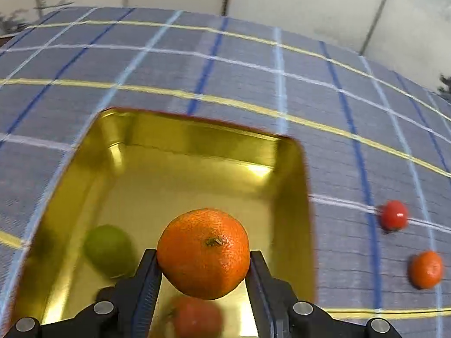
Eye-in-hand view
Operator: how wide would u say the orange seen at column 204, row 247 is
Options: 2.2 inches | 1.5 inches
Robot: 1.5 inches
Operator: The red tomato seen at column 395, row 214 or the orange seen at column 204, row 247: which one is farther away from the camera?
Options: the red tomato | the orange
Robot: the red tomato
